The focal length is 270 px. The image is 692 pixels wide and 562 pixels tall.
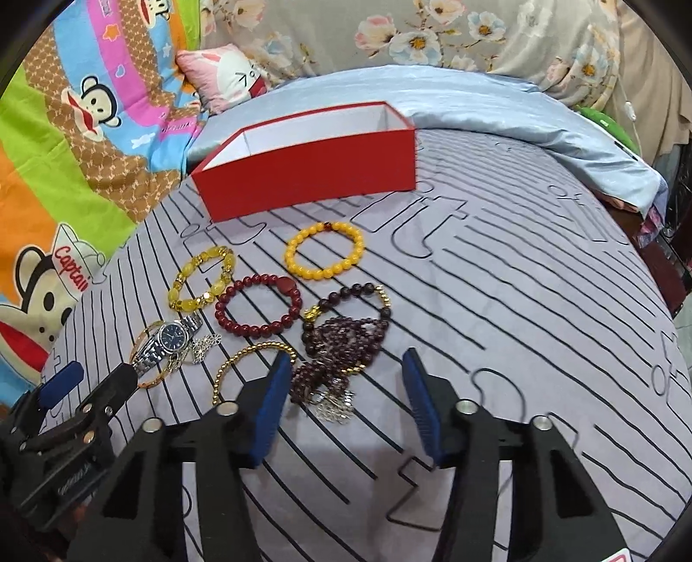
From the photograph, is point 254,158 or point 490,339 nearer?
point 490,339

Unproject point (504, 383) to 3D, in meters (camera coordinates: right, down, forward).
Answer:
(0.086, 0.051, 0.123)

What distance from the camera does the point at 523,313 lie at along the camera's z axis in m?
0.15

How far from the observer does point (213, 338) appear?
0.17m

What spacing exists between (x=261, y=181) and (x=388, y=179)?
0.402ft

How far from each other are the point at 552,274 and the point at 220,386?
0.25 m

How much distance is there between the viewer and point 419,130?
1.252 ft

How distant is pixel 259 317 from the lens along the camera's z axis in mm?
179

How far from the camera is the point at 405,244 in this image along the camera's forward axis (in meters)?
0.20

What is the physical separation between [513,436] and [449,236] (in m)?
0.17

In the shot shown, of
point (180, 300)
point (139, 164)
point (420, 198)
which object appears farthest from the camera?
point (139, 164)

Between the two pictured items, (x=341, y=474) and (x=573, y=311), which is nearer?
(x=341, y=474)

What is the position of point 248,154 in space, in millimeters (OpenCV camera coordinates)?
(-151, -208, 350)

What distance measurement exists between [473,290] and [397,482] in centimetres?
12.6

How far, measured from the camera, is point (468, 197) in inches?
9.24

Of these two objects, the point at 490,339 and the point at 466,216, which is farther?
the point at 466,216

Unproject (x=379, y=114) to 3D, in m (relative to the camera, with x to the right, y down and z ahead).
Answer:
(0.045, -0.251, 0.320)

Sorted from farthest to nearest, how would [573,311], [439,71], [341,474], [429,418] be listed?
[439,71] > [573,311] > [341,474] > [429,418]

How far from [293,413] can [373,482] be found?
56 millimetres

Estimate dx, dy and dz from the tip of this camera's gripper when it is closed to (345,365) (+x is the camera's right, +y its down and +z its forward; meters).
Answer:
(-0.002, 0.004, 0.013)

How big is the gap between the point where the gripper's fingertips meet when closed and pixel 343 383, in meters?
0.01

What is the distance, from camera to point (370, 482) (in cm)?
10.2

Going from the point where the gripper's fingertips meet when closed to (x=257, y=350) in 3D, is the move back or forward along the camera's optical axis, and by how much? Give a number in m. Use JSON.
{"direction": "forward", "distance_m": 0.031}

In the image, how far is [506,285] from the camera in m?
0.16

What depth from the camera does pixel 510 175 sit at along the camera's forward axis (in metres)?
0.26

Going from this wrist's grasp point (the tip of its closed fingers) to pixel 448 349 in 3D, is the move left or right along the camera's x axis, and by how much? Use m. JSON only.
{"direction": "right", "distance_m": 0.056}

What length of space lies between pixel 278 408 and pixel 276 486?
5.6 cm
